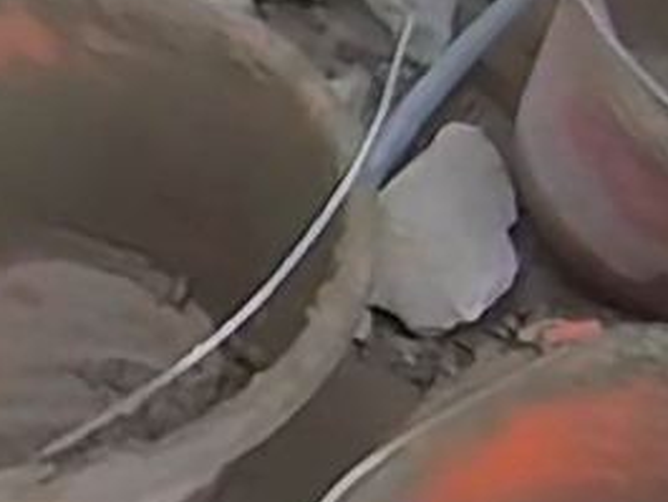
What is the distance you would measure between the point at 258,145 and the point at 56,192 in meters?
0.11

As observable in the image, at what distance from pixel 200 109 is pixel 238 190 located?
42 millimetres

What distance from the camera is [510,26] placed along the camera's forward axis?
80.7 centimetres

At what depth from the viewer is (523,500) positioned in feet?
1.82

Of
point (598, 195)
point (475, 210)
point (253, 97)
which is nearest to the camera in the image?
point (253, 97)

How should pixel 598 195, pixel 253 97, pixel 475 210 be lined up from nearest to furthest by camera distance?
pixel 253 97
pixel 598 195
pixel 475 210

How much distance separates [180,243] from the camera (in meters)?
0.66

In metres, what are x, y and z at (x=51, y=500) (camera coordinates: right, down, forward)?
(-0.086, 0.076, 0.461)

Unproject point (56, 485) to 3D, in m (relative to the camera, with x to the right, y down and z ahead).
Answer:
(-0.085, 0.071, 0.460)

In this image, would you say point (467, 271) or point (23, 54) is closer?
point (23, 54)

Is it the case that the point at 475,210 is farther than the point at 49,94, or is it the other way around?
the point at 475,210

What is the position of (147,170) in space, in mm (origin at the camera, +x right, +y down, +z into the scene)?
(-80, -34, 638)

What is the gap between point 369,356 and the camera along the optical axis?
0.72 meters

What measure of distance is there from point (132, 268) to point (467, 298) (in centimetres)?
16.1

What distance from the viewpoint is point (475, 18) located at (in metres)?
0.83

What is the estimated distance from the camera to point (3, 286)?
0.67 meters

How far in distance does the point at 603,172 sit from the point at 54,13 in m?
0.24

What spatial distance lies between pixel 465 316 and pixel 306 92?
0.20 m

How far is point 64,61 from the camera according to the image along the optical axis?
607 millimetres

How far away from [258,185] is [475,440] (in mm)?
159

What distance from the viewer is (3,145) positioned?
0.63m

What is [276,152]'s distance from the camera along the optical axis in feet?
1.96
